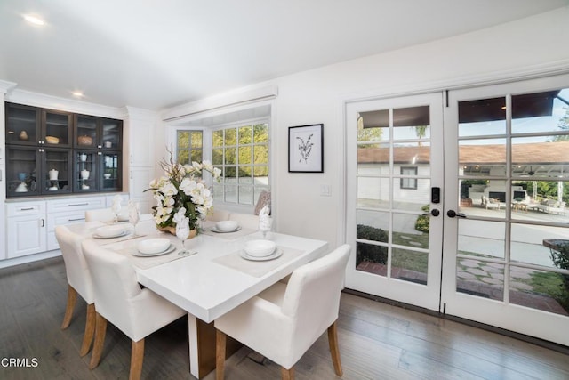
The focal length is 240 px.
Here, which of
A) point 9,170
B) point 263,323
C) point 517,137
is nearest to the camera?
point 263,323

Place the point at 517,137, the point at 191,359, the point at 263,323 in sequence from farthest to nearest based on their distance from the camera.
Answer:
1. the point at 517,137
2. the point at 191,359
3. the point at 263,323

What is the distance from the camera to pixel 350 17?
1.76m

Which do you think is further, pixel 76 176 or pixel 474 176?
pixel 76 176

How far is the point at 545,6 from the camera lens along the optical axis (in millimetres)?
1635

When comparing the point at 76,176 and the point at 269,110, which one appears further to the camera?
the point at 76,176

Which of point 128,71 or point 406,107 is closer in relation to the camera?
point 406,107

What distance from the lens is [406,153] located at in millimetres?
2262

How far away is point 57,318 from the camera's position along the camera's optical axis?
2.05 meters

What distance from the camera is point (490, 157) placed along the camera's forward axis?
1.95m

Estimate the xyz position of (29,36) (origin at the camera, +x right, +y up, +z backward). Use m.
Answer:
(-2.07, 1.25, -1.96)

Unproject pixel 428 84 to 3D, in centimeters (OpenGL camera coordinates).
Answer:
(123, 91, -207)

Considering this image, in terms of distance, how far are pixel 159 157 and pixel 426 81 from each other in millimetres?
4193

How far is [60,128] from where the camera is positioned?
12.2ft

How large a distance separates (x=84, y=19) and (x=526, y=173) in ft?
11.4

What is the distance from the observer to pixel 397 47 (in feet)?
7.09

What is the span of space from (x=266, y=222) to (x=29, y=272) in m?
3.31

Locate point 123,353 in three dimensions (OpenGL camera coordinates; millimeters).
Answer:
(-1107, -1123, -1662)

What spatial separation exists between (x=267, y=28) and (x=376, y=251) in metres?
2.22

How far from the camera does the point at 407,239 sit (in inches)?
89.9

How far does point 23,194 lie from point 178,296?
3.99 m

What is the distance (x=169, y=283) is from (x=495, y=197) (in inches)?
95.0

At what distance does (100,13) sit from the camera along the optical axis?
1703 mm
